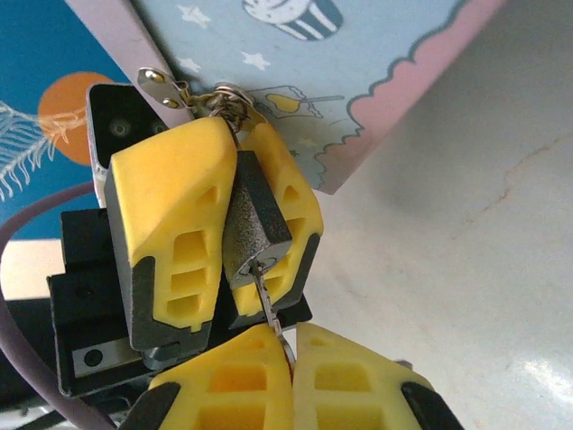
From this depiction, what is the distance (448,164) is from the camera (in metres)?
0.160

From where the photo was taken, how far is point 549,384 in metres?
0.119

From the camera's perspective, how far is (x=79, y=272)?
0.132 m

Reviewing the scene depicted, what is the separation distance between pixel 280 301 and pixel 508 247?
8.8 centimetres

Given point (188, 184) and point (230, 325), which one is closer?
point (188, 184)

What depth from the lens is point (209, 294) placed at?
107 millimetres

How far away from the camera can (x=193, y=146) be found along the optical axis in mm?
88

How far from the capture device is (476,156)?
14.6 cm

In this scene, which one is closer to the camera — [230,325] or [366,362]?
[366,362]

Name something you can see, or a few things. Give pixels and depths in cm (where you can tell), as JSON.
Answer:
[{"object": "key", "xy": [270, 308]}, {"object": "padlock", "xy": [255, 225], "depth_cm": 8.4}, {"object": "keyhole", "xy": [257, 266], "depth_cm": 8.8}]

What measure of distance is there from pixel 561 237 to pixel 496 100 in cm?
5.7

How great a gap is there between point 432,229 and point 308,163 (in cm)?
8.2

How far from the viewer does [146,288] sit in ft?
0.307

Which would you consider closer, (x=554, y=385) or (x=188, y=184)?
(x=188, y=184)

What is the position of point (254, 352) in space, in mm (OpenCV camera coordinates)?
(-7, 29, 76)

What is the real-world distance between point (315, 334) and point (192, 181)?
0.047 metres

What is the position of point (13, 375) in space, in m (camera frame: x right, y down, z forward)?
(-0.136, 0.080, 0.175)

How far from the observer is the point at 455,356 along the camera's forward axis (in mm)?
158
